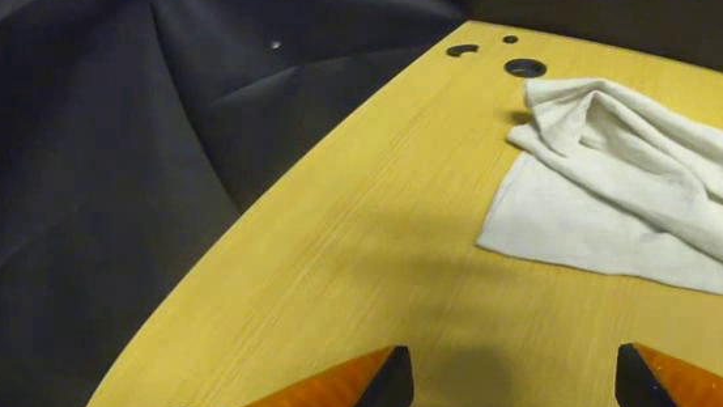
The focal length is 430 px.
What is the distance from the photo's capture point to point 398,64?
62.0 centimetres

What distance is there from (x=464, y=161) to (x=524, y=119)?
94 mm

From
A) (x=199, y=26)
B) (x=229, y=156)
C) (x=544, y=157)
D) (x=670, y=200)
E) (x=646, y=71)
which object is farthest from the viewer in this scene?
(x=229, y=156)

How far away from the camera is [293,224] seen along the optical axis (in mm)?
358

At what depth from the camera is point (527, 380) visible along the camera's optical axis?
0.729 ft

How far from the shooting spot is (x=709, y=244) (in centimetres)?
22.9

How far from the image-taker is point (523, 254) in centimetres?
28.5

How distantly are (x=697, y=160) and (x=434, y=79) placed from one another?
320mm

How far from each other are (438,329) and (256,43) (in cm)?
52.7

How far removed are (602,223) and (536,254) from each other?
0.063 metres

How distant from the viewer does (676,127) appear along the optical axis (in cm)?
27.4

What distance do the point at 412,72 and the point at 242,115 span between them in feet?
0.973

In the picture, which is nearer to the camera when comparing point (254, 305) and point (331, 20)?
point (254, 305)

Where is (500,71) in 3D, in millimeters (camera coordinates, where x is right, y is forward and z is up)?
(164, 471, 186)

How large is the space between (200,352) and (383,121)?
1.019 feet

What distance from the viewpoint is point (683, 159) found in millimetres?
276

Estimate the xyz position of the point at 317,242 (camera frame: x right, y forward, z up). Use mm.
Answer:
(-37, 337, -35)

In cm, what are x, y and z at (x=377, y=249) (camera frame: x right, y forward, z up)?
(1.1, 32.1, -3.9)

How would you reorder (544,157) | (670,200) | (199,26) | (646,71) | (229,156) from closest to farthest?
(670,200) → (544,157) → (646,71) → (199,26) → (229,156)

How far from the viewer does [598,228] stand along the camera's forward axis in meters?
0.281

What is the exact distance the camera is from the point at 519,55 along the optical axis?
1.615 ft

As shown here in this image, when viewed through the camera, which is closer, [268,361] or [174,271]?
[268,361]
